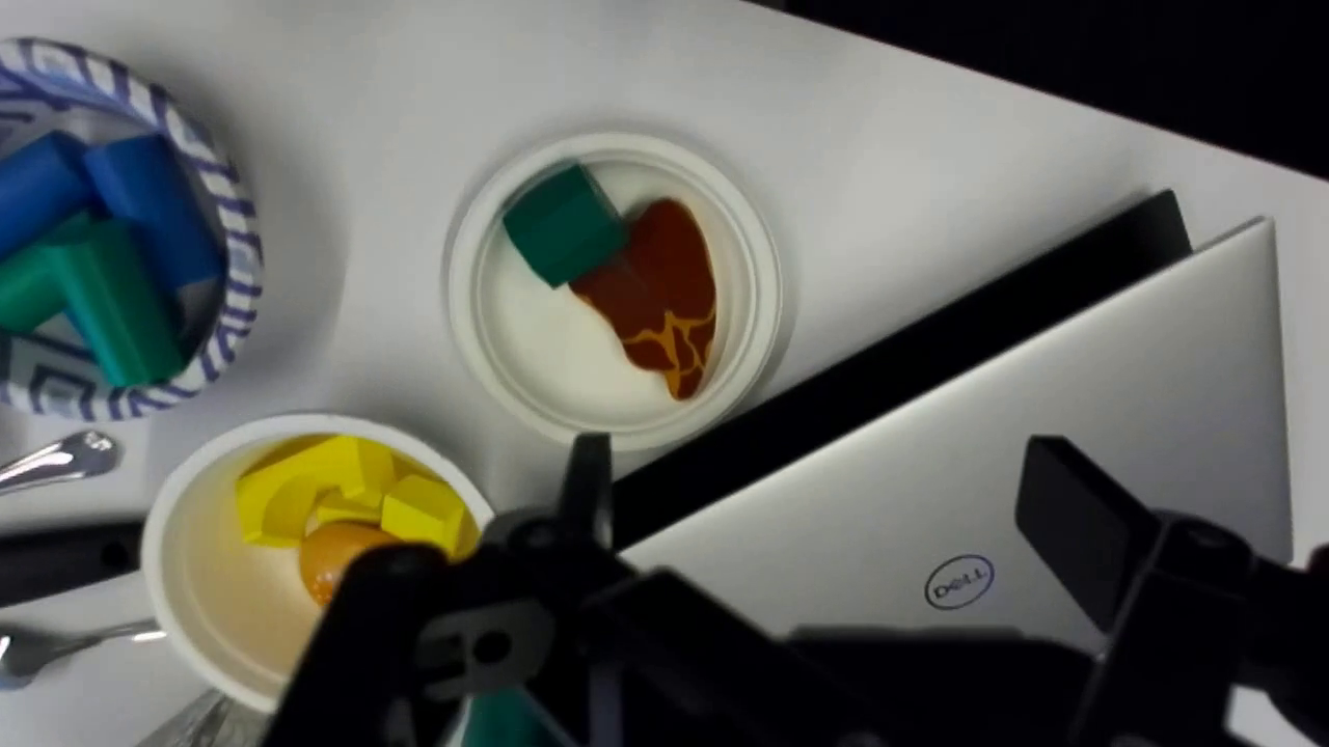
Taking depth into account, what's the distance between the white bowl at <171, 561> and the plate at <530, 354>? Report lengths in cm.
17.5 cm
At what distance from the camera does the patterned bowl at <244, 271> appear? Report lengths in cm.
30.7 cm
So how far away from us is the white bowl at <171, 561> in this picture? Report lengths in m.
0.324 m
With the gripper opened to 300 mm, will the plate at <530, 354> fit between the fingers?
yes
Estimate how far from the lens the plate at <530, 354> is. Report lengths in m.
0.362 m
